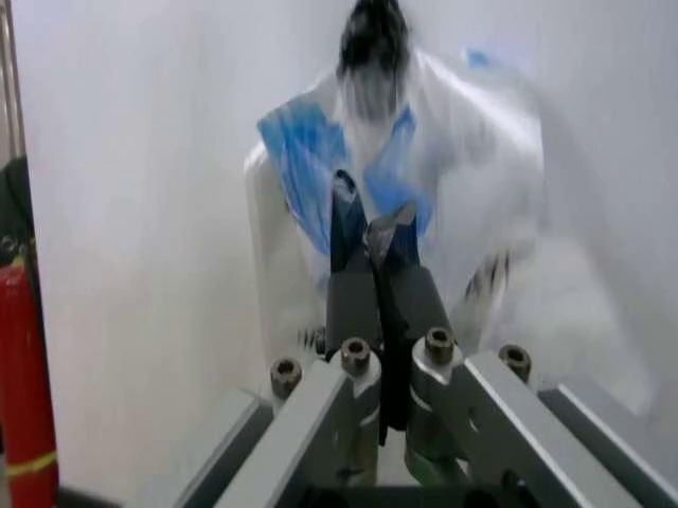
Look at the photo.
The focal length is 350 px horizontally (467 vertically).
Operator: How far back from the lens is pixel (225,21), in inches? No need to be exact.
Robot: About 20 in from the camera.
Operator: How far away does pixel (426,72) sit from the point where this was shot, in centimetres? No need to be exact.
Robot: Around 38 cm.
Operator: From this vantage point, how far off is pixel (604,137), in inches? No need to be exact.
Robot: 14 in or so.
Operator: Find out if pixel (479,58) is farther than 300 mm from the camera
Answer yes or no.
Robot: yes
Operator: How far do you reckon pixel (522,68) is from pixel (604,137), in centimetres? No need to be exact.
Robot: They're about 10 cm apart.
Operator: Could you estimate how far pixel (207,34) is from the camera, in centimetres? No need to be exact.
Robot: I'd estimate 53 cm.
